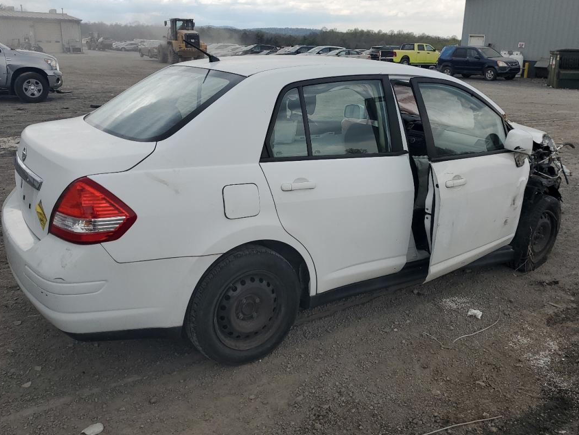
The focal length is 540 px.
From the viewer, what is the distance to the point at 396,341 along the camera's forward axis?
3.48 meters

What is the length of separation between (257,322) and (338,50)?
110 feet

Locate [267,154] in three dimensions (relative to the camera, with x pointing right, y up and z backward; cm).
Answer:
(-12, 35, -294)

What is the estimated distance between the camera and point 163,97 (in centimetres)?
330

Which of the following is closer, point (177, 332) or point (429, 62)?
point (177, 332)

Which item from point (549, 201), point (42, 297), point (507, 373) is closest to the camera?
point (42, 297)

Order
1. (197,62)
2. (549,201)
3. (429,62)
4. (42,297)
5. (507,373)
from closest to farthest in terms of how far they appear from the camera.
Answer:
(42,297), (507,373), (197,62), (549,201), (429,62)

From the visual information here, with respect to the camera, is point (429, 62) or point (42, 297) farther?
point (429, 62)

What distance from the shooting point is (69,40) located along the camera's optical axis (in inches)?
2513

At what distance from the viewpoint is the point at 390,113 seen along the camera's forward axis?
136 inches

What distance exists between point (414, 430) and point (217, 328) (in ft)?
3.79

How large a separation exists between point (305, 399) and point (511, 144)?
7.81ft

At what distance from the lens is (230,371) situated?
10.2ft

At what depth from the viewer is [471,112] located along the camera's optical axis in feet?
13.0

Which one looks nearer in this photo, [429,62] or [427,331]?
[427,331]

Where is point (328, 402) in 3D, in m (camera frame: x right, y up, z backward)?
(0.21, -0.99, -2.88)

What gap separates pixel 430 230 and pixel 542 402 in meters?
1.19

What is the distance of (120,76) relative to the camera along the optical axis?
77.0 feet

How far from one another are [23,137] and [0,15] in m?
70.3

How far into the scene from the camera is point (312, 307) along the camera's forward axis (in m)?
3.32

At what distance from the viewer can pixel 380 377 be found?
3097 mm

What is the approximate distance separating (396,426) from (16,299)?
2.76 metres

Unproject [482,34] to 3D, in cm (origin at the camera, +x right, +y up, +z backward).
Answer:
(1217, 1154, -3336)
